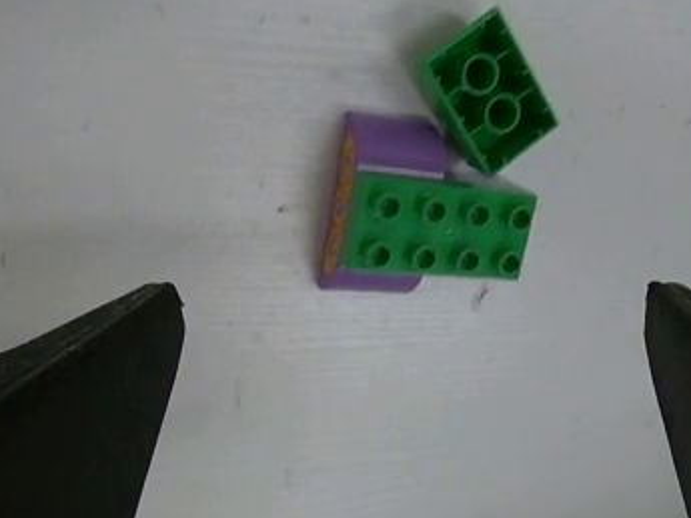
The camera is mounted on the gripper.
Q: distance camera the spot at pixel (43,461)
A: 10.8cm
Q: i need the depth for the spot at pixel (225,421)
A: 28.8cm
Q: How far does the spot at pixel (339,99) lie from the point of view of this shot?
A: 25.8cm
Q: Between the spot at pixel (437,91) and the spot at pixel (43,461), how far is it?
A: 17.1cm
